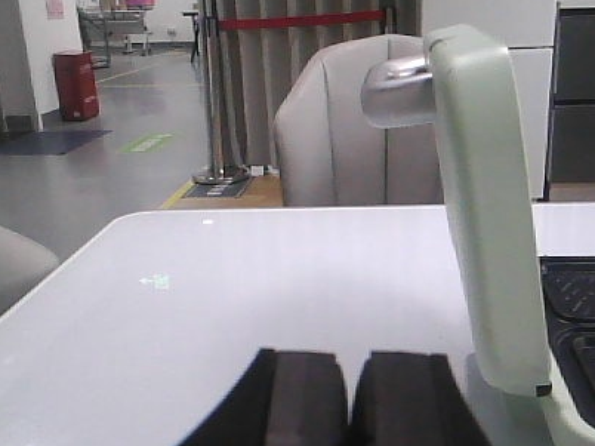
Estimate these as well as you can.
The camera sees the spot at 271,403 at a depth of 10.0 centimeters.
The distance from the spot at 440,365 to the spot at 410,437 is 2.1 centimeters.
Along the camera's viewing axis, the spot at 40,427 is 49.7 centimeters out.
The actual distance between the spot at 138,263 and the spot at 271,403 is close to 70.5 centimeters.
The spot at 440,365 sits 10.8 centimeters from the camera.
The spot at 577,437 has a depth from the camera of 34.5 centimeters.
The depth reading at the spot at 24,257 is 78.3 centimeters.
